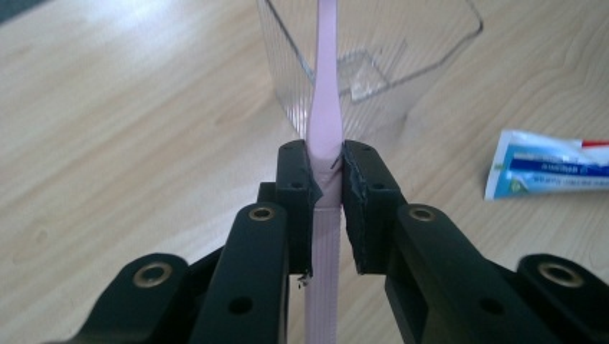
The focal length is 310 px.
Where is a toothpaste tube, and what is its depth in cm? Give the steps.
Position in the image: (542, 164)
Edges: (547, 136), (547, 191)
Apparent size = 191 - 136 = 55 px
Physical size ~ 4.3 cm
Depth = focal length * physical size / apparent size = 310 * 4.3 / 55 = 24.2 cm
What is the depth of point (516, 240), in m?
0.249
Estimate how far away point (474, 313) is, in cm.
4.9
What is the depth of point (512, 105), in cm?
28.7
